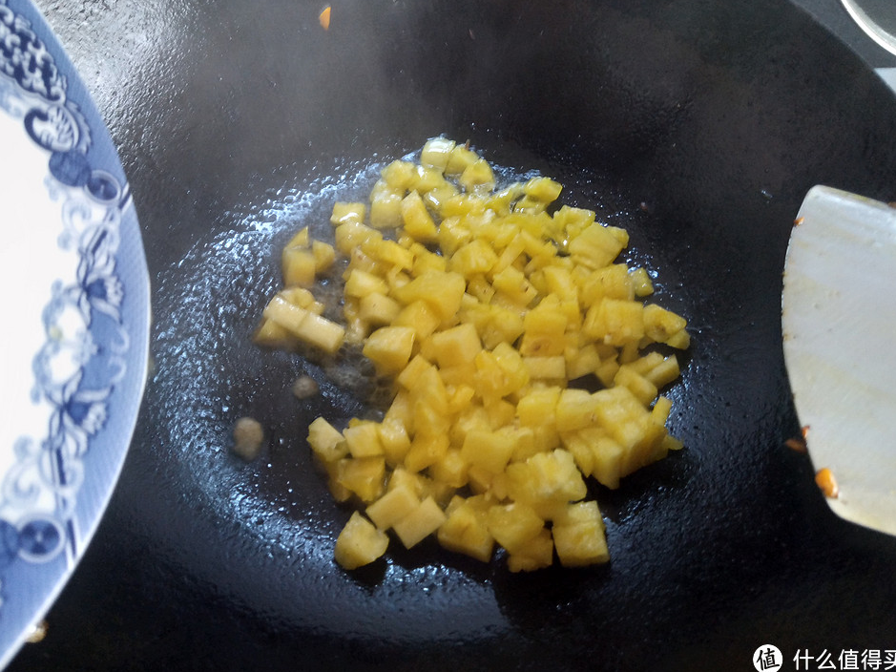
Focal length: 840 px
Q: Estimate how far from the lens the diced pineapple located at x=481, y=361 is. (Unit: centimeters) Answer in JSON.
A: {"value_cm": 29.1}
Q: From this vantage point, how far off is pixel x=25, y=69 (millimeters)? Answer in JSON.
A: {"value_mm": 183}
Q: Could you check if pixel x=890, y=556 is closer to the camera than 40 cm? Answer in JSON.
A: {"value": true}
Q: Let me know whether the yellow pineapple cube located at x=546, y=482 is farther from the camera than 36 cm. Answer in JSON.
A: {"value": false}
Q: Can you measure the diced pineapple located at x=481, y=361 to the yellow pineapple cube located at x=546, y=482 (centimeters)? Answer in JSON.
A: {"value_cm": 4.7}
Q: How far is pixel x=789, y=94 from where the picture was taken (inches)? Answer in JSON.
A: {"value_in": 12.3}
